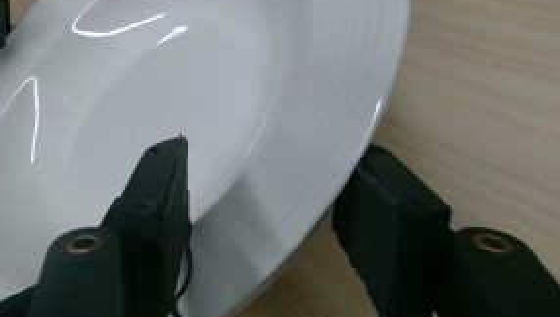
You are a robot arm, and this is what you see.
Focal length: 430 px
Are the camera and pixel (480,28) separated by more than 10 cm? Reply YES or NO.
YES
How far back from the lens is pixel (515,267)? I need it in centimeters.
6.7 cm
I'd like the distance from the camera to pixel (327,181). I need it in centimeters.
8.9 cm
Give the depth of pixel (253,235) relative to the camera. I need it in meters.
0.090 m
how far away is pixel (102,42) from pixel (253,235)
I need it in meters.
0.167 m
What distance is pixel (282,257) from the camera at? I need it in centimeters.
8.6 cm
